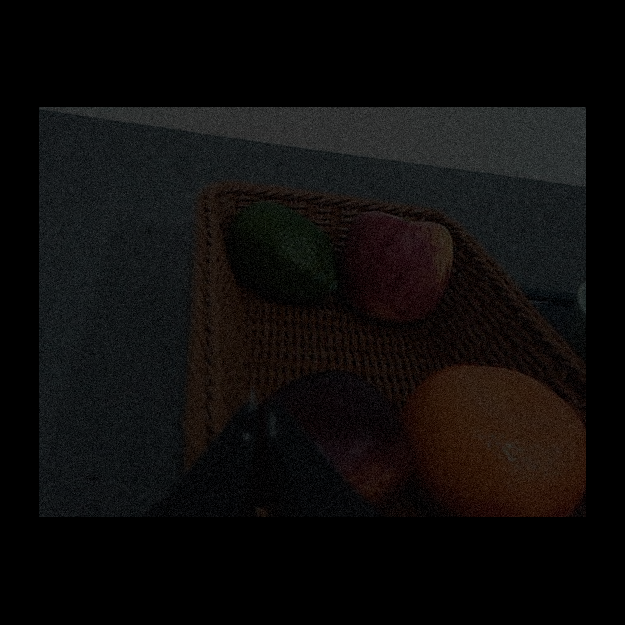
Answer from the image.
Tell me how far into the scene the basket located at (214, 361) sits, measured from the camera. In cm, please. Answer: About 23.0 centimeters.
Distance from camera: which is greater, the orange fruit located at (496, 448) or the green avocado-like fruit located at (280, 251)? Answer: The green avocado-like fruit.
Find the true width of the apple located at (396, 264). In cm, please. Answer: About 6.9 centimeters.
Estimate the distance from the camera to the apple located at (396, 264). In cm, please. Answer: About 34.1 centimeters.
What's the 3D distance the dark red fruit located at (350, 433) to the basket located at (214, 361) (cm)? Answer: About 6.2 centimeters.
